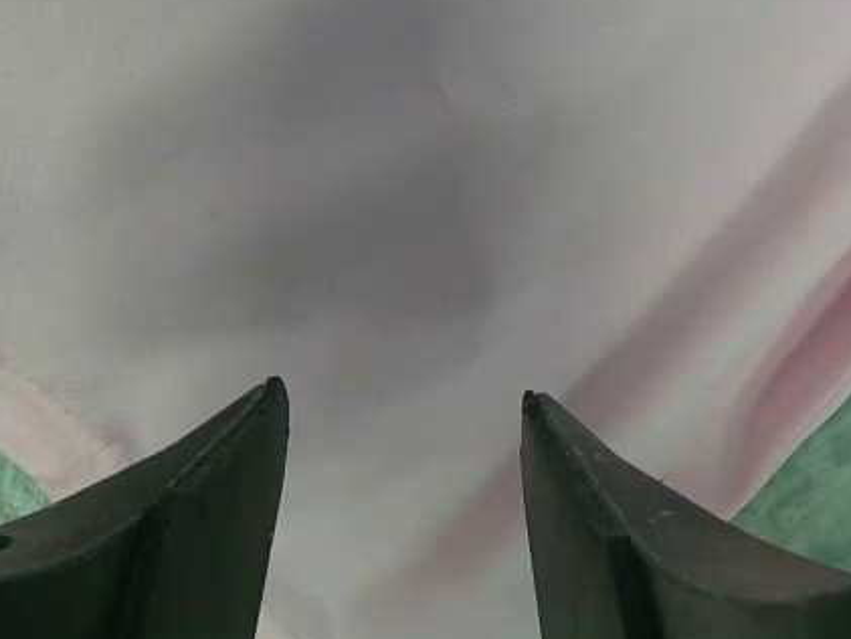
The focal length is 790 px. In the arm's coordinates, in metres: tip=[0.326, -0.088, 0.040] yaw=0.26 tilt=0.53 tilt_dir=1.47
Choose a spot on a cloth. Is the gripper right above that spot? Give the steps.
Cloth: pixel (429, 122)
Spot straight below the gripper: (380, 343)
Offset right in the picture: about 0.011 m
Offset up in the picture: about 0.048 m
Picture right, in the arm's axes = (cos(yaw), sin(yaw)) = (cos(0.26), sin(0.26)) = (0.966, 0.257)
Picture up, in the arm's axes = (-sin(yaw), cos(yaw)) = (-0.257, 0.966)
Move = offset right * picture right + offset up * picture up = 0.011 * (0.966, 0.257) + 0.048 * (-0.257, 0.966) = (-0.002, 0.049) m
New position = tip + move = (0.326, -0.088) + (-0.002, 0.049) = (0.324, -0.039) m
Length of the move = sqrt((-0.002)^2 + 0.049^2) = 0.049 m
Lined up (within 0.02 m)? 0.049 >= 0.02, so no
